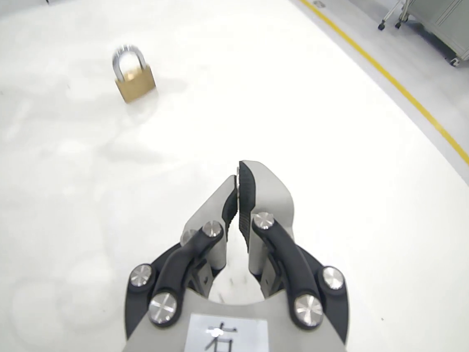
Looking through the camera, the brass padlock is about 23.7 centimeters away.
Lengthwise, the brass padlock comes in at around 5.9 centimeters.
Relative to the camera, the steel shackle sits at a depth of 20.7 centimeters.
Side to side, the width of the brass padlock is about 4.0 centimeters.
